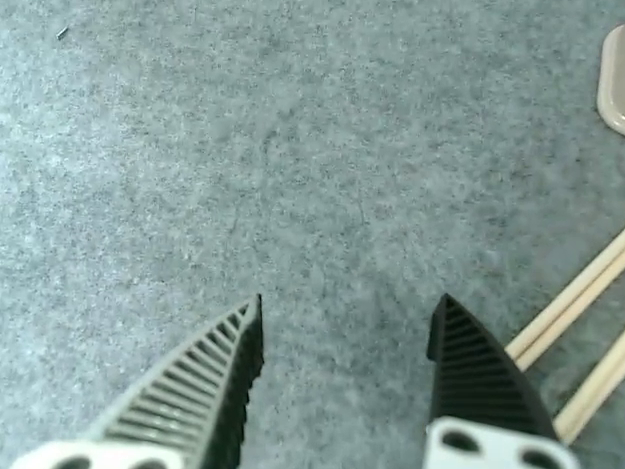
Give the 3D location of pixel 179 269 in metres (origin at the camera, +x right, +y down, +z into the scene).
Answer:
(-0.060, 0.016, 0.204)

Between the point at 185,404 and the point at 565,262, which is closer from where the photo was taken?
the point at 185,404

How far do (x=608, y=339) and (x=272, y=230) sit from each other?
14.6cm

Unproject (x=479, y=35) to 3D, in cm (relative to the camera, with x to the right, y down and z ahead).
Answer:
(8.1, -9.6, 22.0)

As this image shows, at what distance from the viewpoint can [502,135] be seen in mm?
208

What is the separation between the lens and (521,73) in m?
0.21

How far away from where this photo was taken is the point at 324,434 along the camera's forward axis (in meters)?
0.18

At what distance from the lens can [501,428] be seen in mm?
78

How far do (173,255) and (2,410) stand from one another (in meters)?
0.10

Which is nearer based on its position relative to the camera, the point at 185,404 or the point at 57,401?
the point at 185,404

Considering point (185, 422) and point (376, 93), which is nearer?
point (185, 422)

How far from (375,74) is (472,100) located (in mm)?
47

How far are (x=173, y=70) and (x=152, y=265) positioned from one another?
10.0cm

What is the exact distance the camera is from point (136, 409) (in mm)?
84

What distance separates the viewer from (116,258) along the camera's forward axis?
0.21 meters

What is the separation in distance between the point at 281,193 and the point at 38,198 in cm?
11.8

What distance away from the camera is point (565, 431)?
0.567 ft

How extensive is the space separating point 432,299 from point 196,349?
0.12m

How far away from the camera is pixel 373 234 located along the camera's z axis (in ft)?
0.66

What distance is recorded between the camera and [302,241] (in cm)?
20.3

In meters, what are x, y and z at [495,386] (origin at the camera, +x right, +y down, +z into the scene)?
(0.036, 0.030, 0.089)
